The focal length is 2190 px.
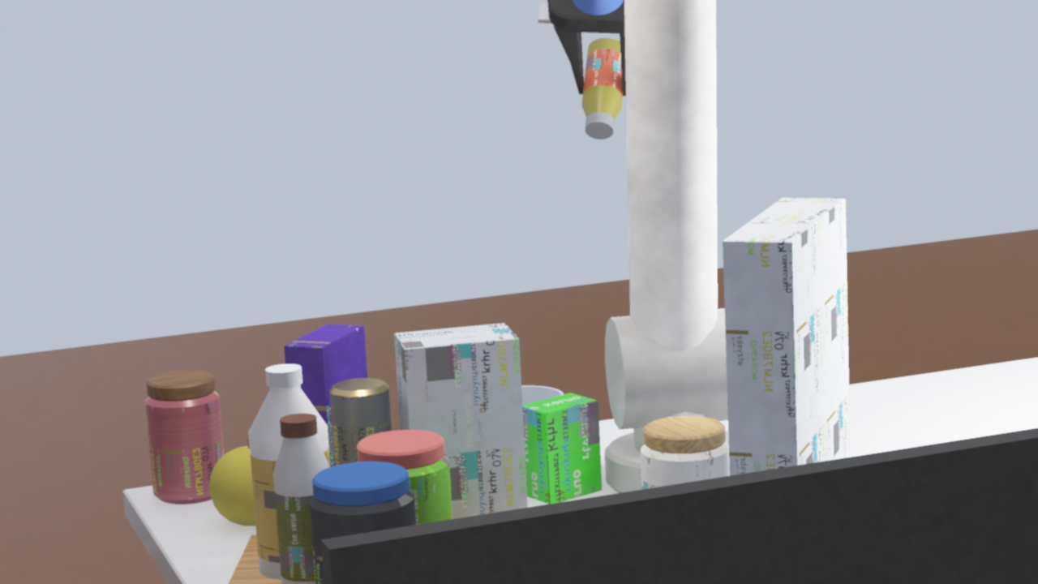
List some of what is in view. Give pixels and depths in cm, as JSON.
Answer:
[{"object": "jar", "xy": [183, 435], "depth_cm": 205.2}]

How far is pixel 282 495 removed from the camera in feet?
5.839

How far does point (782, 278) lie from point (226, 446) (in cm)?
363.0

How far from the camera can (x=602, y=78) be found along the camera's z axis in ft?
7.543

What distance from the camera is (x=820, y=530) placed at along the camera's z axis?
138.6 cm

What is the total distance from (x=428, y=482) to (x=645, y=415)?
28.5 cm

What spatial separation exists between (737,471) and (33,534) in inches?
122.56

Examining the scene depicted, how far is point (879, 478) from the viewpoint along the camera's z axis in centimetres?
139.4

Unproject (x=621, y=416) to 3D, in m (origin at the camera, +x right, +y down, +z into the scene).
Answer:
(0.095, 0.115, 2.020)

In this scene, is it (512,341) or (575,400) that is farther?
(575,400)

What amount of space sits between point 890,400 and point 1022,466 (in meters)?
0.886

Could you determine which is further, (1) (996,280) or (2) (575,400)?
(1) (996,280)

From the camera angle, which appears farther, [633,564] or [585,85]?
[585,85]

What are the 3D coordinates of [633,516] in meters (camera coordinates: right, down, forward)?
(0.070, 0.137, 1.340)

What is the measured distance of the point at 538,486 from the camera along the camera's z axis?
6.642 feet

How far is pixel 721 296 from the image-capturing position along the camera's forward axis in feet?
21.436

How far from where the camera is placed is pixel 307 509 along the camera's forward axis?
1.777m

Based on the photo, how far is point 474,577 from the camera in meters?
1.311
